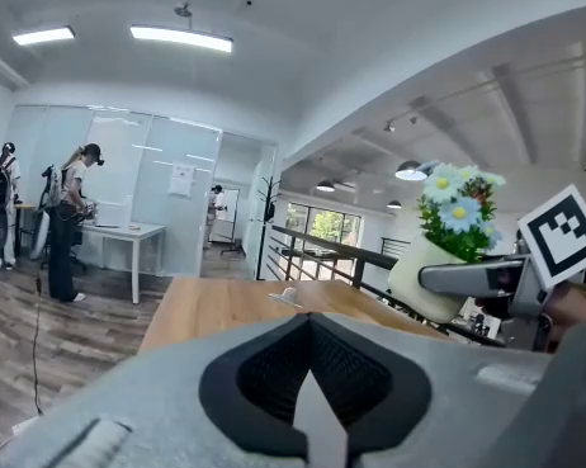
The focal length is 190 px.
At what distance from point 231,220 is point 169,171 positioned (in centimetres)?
278.0

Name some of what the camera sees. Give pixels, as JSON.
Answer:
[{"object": "pot", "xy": [409, 279]}]

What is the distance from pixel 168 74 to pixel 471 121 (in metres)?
5.689

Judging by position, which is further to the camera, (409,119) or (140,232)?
(409,119)

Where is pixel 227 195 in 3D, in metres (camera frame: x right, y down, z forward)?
(-1.841, -1.049, 5.232)

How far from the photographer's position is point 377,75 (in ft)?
3.990

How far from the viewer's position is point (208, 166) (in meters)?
2.826

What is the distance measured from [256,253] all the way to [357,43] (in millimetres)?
3487

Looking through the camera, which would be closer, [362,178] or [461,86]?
[461,86]

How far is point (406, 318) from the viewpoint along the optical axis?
2.532ft

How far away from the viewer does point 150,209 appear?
2.587 meters

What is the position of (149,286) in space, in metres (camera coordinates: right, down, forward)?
(-1.955, 0.724, 2.297)

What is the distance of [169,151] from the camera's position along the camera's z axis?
2.569 m

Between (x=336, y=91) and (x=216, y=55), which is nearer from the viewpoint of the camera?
(x=336, y=91)

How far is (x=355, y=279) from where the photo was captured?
52.81 inches

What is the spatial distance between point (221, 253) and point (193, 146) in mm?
3190

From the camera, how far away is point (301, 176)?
20.594ft

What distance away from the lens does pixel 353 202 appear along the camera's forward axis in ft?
21.814
